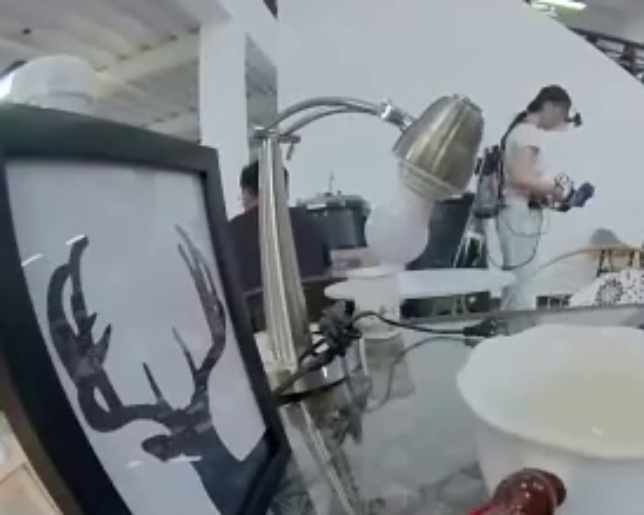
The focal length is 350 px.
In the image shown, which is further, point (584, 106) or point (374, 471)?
point (584, 106)

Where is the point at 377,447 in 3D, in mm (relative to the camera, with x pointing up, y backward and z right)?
(-134, -234, 31)

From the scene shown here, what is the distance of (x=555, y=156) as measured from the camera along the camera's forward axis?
2.778m

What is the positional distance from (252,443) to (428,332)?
317mm

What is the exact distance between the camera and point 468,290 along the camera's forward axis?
70.0cm

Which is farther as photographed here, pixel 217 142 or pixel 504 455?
pixel 217 142

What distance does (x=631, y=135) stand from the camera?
263.8 centimetres

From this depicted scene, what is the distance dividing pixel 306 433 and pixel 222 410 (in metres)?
0.112

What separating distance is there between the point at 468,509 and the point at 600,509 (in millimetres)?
116

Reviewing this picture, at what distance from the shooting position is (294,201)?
326.1 cm

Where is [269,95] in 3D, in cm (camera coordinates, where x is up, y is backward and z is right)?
(185.0, -449.9, -67.9)

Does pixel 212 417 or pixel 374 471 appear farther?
pixel 374 471

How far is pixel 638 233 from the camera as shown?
2635mm

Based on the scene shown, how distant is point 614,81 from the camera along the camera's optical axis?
2.652 m

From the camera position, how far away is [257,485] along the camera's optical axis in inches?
7.61

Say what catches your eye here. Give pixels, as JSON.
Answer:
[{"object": "cup", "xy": [600, 431]}]

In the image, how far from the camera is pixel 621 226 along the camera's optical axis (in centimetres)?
266.9

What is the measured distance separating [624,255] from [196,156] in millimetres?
3617
